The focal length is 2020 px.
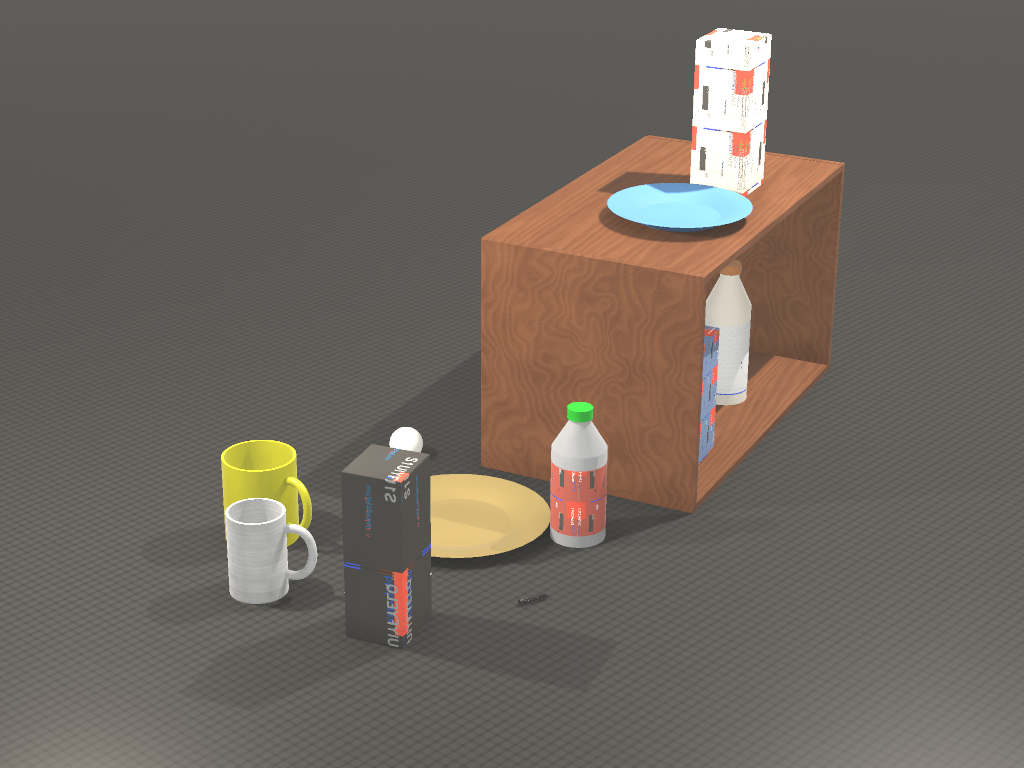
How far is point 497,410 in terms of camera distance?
100.06 inches

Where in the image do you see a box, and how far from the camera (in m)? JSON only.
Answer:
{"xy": [730, 109], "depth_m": 2.577}

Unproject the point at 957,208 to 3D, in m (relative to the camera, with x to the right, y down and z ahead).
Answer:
(0.788, -0.310, 3.572)

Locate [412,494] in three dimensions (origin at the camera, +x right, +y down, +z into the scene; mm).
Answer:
(-104, 116, 2120)

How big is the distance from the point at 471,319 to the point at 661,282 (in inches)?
28.68

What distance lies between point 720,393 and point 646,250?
0.373 metres

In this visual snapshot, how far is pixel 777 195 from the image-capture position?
2633mm

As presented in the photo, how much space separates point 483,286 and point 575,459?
0.279m

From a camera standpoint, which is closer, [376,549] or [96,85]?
[376,549]

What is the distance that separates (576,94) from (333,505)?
198.0 centimetres

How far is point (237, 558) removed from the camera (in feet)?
7.332

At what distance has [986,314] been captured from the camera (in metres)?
3.092

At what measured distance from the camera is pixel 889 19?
4.939 metres

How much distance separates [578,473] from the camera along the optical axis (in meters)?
2.341

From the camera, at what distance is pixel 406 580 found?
2.141 m

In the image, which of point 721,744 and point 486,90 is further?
point 486,90

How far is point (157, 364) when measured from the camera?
2888mm

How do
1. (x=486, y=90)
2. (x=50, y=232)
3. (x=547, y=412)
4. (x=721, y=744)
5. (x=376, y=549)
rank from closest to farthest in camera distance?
(x=721, y=744) → (x=376, y=549) → (x=547, y=412) → (x=50, y=232) → (x=486, y=90)
